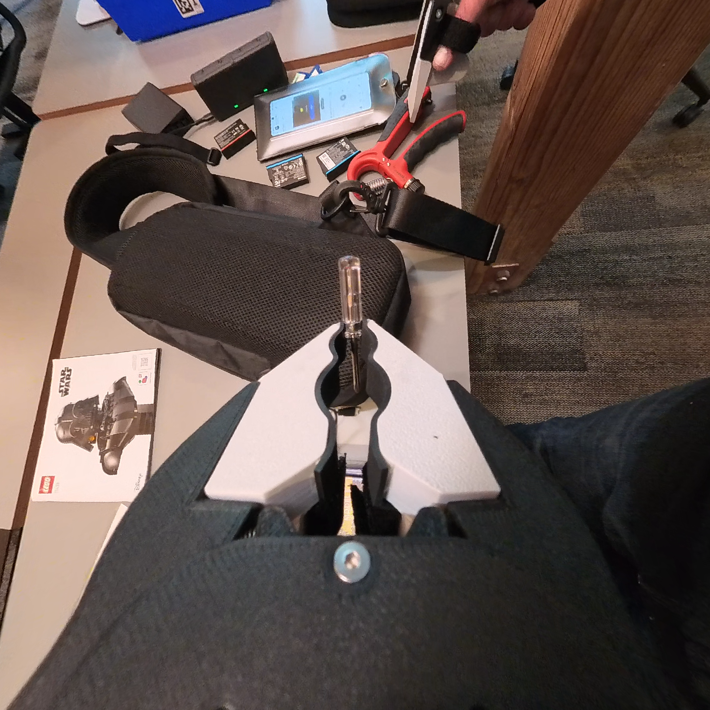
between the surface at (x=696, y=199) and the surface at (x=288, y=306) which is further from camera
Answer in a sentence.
The farther one is the surface at (x=696, y=199).
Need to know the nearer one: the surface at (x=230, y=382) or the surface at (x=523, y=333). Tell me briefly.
The surface at (x=230, y=382).
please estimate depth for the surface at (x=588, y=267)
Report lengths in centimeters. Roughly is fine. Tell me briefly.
About 105 cm from the camera.
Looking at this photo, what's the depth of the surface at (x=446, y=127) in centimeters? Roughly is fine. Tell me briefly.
38 cm.
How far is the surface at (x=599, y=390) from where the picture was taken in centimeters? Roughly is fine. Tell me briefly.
About 97 cm.
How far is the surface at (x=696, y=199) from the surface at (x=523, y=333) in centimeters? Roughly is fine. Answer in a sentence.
They're about 75 cm apart.
